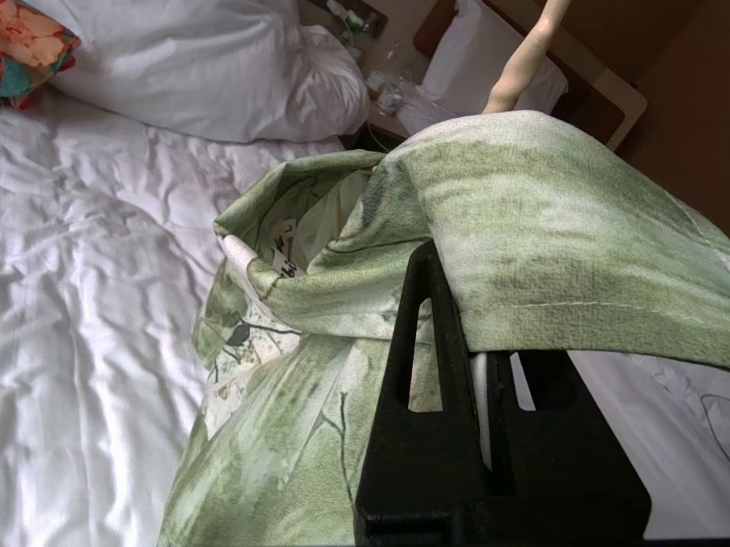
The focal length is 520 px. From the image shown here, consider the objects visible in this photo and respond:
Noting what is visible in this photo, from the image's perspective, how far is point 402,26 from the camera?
6.638 ft

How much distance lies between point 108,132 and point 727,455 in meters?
1.344

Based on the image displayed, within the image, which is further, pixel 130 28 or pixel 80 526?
pixel 130 28

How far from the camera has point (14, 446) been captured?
0.418 meters

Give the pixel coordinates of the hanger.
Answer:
[530, 51]

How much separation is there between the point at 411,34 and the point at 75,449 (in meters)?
2.007

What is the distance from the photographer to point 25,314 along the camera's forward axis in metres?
0.503

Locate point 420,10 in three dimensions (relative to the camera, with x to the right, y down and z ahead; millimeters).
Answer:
(217, -1025, 2011)

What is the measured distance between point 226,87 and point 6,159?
0.340m

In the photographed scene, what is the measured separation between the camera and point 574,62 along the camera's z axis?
2436mm

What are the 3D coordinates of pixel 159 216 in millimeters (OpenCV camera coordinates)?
(-266, -74, 702)

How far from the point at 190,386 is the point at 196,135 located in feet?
1.666

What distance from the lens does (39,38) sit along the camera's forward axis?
67.4 cm

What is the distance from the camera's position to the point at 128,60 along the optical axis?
30.42 inches

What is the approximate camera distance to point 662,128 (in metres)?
2.364

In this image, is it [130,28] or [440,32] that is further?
[440,32]

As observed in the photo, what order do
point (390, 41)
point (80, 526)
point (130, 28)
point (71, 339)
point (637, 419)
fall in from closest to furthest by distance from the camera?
point (80, 526)
point (71, 339)
point (130, 28)
point (637, 419)
point (390, 41)

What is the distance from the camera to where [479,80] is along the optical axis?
2049 mm
